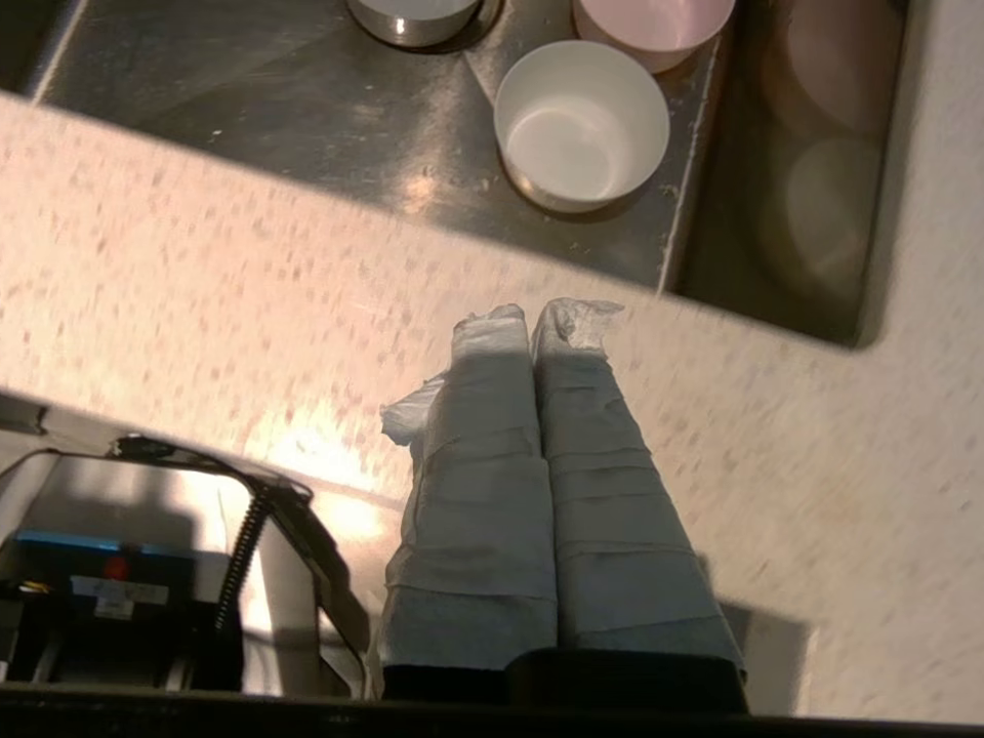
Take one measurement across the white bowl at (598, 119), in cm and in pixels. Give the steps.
Physical span ≈ 12.5 cm
Edge pixels: (498, 146), (666, 102)
Span in the image = √((666 − 498)² + (146 − 102)²) = 174 px
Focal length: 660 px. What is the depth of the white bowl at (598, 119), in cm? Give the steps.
Depth = focal length × physical span / span in the image = 660 × 12.5 / 174 = 47.4 cm
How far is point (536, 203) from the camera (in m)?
0.486
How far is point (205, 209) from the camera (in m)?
0.231
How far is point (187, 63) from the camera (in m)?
0.500
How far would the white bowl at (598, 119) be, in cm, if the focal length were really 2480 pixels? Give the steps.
Depth = focal length × physical span / span in the image = 2480 × 12.5 / 174 = 178.2 cm
